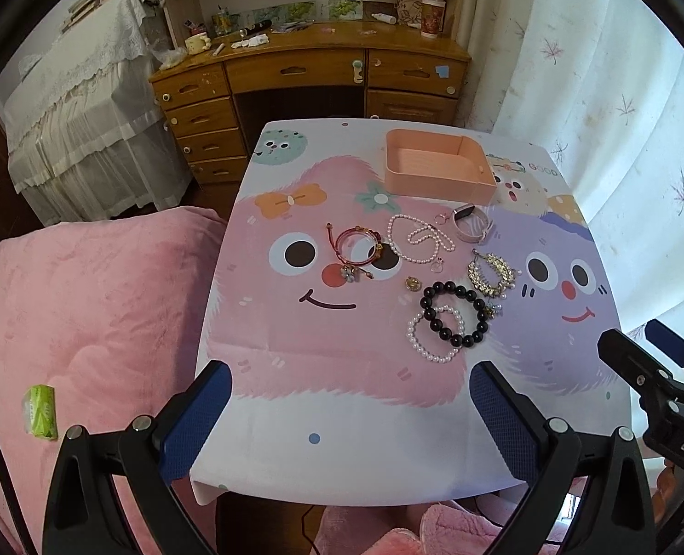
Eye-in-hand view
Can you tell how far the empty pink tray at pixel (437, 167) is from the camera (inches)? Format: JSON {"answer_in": 17.9}
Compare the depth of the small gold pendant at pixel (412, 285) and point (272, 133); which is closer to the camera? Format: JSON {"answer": "small gold pendant at pixel (412, 285)"}
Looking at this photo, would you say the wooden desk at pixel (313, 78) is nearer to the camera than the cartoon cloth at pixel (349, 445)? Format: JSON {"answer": false}
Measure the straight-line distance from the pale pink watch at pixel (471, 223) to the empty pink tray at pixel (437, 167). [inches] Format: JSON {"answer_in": 5.0}
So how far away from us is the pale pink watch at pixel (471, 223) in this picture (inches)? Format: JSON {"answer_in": 15.7}
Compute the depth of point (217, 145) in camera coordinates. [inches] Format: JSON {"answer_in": 41.5}
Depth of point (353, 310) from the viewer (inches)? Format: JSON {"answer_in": 13.4}
